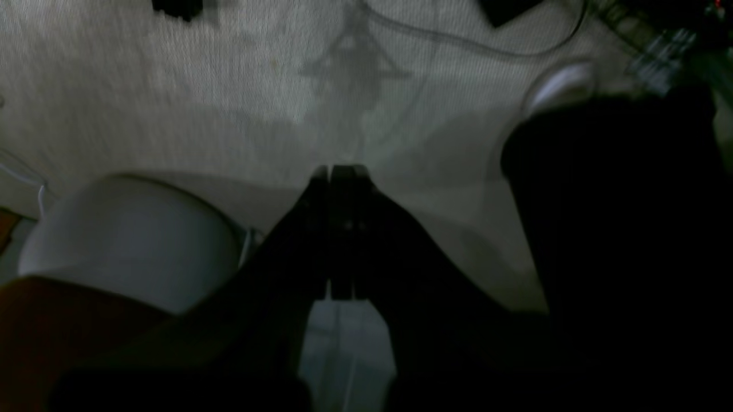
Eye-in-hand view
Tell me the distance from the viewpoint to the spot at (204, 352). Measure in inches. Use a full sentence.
Looking through the camera, the spot at (204, 352) is about 1.9in away.
